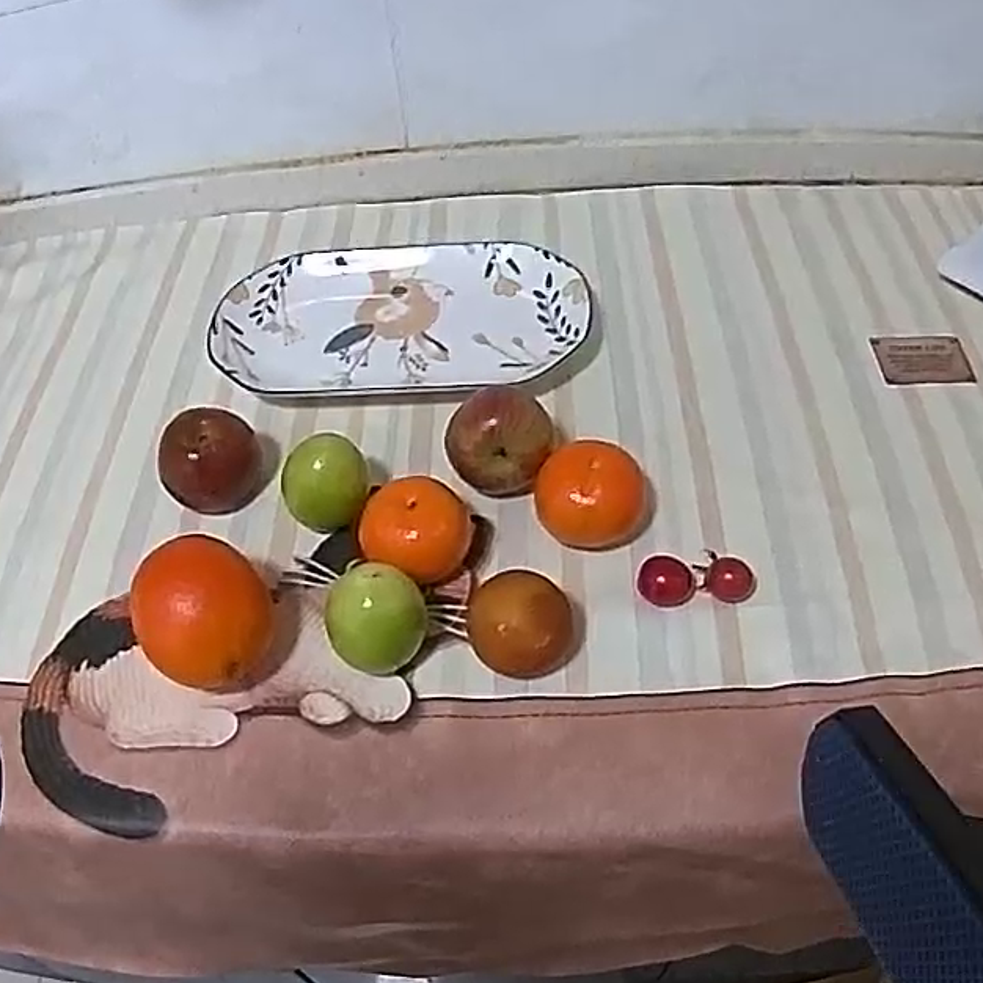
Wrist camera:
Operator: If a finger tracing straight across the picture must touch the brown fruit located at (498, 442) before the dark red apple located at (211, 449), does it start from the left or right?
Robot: right
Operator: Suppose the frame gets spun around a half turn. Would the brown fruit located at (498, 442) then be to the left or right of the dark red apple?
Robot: left
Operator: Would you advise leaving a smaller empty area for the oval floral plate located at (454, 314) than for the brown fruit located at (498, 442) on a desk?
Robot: no
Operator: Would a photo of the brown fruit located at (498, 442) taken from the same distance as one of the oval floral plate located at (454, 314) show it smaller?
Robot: yes
